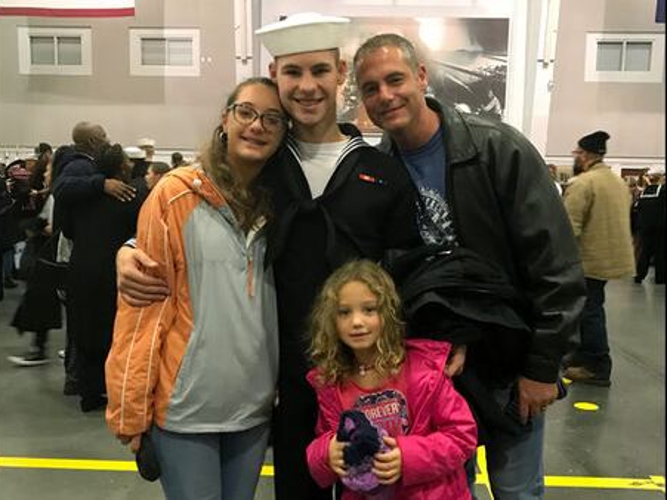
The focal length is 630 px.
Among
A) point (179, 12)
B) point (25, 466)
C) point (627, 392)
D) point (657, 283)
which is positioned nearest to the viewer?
point (25, 466)

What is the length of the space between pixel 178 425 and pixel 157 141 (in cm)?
694

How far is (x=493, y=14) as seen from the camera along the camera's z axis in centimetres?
729

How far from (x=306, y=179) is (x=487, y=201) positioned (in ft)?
1.61

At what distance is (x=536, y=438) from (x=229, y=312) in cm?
96

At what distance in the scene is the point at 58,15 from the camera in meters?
7.07

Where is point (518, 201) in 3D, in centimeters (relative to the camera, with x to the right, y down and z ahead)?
(49, -13, 168)

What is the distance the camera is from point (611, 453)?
3635 mm

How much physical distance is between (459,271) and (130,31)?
7107 mm

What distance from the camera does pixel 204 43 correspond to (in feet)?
24.5

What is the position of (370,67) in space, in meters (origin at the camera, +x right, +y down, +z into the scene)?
(0.10, -0.48, 1.65)

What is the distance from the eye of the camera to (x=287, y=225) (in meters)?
1.58

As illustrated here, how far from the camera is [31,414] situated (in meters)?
4.13

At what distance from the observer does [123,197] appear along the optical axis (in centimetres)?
398

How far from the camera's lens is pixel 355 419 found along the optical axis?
1542mm

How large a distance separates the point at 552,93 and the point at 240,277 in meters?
7.03

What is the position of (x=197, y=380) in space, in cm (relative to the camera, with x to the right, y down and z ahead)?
(-35, 34, 161)

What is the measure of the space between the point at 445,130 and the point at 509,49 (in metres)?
6.23

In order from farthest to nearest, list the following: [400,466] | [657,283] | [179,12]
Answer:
1. [657,283]
2. [179,12]
3. [400,466]

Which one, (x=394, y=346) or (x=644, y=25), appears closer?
(x=394, y=346)

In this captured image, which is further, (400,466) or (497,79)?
(497,79)

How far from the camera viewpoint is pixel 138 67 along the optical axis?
779 cm

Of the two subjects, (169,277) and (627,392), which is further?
(627,392)
